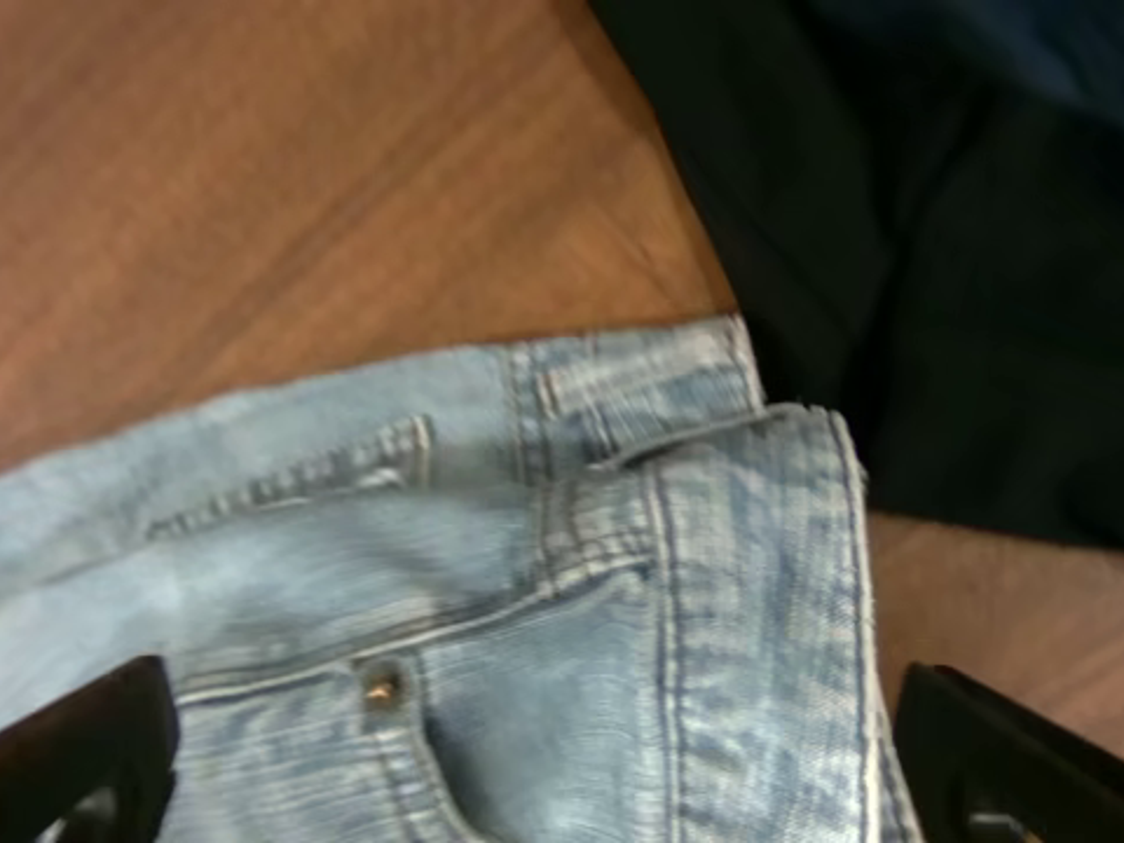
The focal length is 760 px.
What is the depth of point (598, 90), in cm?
22.6
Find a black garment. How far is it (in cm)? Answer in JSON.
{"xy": [1010, 296], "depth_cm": 17.1}
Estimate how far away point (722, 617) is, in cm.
14.2
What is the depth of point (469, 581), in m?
0.15
